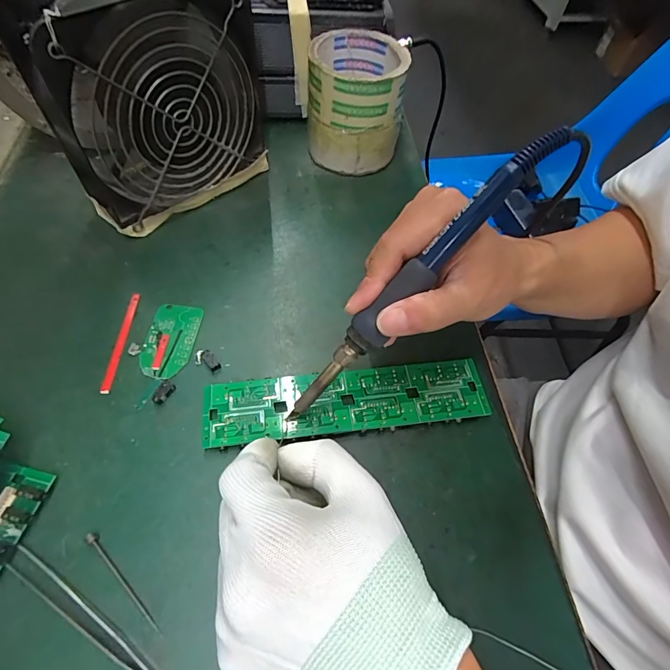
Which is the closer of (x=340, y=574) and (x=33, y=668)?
(x=340, y=574)

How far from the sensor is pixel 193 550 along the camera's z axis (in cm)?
21.9

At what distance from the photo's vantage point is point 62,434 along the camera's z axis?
0.810ft

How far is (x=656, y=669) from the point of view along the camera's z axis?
28.2 cm

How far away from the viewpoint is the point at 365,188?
39.3 centimetres

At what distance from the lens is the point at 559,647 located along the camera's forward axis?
198mm

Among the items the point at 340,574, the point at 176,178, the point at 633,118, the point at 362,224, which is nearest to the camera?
the point at 340,574

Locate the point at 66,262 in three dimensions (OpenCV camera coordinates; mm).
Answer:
(-214, -58, 319)

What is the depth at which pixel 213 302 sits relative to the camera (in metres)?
0.306

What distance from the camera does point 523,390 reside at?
0.494 meters

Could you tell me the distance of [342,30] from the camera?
36.1 centimetres

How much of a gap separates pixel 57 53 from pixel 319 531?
0.282 m

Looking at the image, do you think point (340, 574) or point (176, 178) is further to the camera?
point (176, 178)

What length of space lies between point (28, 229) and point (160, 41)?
0.190 metres

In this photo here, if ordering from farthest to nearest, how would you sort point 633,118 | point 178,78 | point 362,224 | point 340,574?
point 633,118 > point 362,224 > point 178,78 > point 340,574

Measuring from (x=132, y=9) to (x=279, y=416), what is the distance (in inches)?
10.07

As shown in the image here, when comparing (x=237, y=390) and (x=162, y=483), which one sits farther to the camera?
(x=237, y=390)

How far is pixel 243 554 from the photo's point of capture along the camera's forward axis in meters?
0.153

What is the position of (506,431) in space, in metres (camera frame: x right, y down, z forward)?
(0.112, 0.063, 0.261)

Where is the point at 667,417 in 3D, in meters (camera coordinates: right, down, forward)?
(0.236, 0.058, 0.284)

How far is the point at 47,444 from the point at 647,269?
0.445 metres

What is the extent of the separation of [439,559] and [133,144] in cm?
33.4

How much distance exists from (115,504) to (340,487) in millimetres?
136
